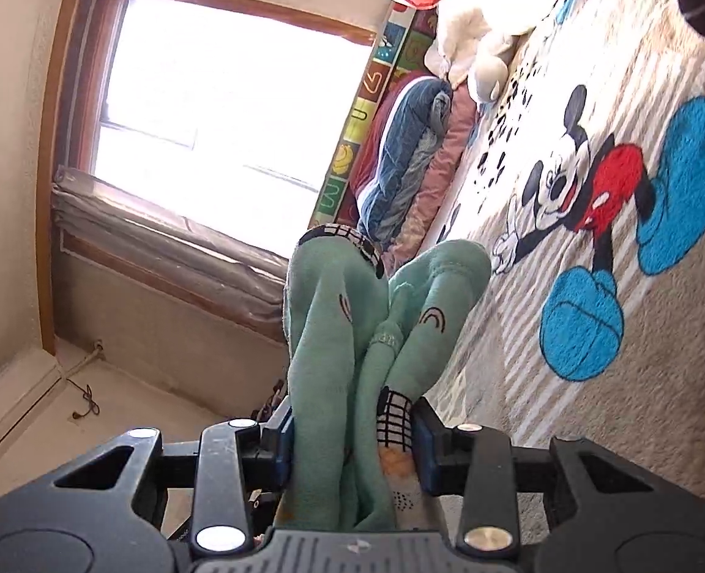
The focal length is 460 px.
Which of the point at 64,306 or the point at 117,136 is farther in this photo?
the point at 64,306

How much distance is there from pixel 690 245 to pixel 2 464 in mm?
2821

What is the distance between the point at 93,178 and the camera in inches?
83.11

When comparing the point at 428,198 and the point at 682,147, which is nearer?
the point at 682,147

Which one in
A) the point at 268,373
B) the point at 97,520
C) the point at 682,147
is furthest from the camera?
the point at 268,373

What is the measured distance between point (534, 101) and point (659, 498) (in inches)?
25.58

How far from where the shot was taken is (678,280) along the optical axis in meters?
0.19

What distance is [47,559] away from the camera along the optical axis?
0.04 metres

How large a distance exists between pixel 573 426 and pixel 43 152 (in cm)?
256.9

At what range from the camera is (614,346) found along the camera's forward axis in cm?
22.7

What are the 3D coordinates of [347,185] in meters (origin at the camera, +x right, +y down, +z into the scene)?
(-0.022, -0.419, 1.872)

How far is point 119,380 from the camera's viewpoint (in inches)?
104.10

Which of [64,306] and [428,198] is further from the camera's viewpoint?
[64,306]

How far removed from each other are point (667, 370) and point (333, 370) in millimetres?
164

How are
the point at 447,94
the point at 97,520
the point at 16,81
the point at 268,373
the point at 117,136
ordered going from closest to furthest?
the point at 97,520 → the point at 447,94 → the point at 16,81 → the point at 117,136 → the point at 268,373

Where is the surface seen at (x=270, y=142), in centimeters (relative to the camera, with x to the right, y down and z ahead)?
(-35.9, -63.5, 192.3)

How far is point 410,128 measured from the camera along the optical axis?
1.33 m

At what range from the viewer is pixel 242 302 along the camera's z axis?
214.5 centimetres

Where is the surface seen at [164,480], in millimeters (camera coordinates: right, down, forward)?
(-38, 39, 80)

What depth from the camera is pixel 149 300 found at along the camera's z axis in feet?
8.01

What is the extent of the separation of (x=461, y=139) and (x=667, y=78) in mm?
1031

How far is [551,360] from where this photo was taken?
11.99 inches

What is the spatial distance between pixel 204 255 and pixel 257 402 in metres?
1.01
